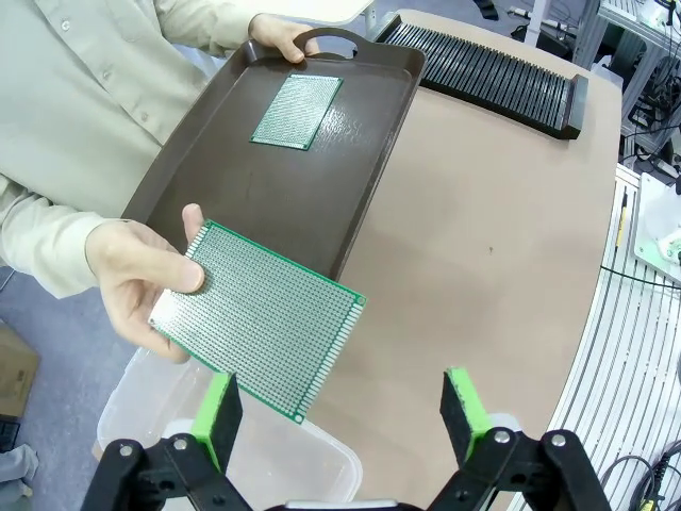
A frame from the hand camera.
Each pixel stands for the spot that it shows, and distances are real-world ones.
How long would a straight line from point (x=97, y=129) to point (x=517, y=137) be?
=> Roughly 68.6 centimeters.
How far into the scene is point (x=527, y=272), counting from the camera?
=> It's 54.0 centimeters away.
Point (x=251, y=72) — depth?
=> Point (x=251, y=72) sits about 50.4 centimeters away.
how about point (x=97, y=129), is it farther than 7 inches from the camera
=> yes
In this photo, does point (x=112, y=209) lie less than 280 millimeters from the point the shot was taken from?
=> no
